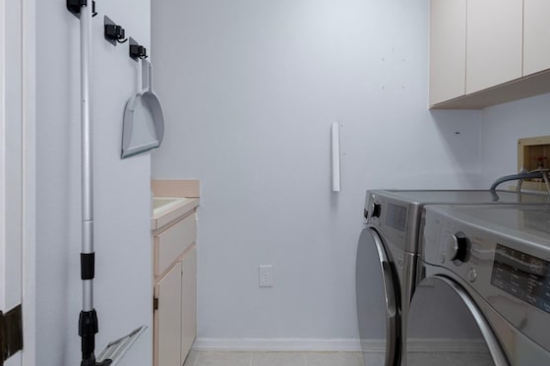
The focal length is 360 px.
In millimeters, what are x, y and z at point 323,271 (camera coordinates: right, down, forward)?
(270, 495, 2029)

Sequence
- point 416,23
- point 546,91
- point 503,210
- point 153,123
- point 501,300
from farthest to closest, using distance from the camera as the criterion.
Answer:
1. point 416,23
2. point 546,91
3. point 153,123
4. point 503,210
5. point 501,300

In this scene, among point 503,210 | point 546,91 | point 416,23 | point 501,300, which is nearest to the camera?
point 501,300

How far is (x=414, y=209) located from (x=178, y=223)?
38.5 inches

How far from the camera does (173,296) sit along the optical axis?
150 cm

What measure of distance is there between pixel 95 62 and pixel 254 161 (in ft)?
4.10

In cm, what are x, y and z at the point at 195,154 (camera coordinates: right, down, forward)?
(-45, -16, 200)

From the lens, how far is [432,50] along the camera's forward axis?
193 cm

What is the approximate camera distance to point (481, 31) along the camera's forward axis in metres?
1.47

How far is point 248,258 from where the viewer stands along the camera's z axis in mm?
2033

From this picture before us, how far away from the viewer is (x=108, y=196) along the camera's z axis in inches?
33.7

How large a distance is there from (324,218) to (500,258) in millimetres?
1366

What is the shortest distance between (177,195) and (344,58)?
1.20 meters

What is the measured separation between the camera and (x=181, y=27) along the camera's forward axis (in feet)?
6.49

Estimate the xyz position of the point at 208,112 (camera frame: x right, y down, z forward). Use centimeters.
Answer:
(-38, -40, 200)

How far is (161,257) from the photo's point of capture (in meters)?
1.33

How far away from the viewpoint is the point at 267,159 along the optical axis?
200 centimetres

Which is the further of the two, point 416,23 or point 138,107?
point 416,23

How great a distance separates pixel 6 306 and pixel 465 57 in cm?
180

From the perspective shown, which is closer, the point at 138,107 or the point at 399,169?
the point at 138,107

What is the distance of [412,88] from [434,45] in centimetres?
24

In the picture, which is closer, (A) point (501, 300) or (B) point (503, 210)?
(A) point (501, 300)

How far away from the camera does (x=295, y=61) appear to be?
198 centimetres
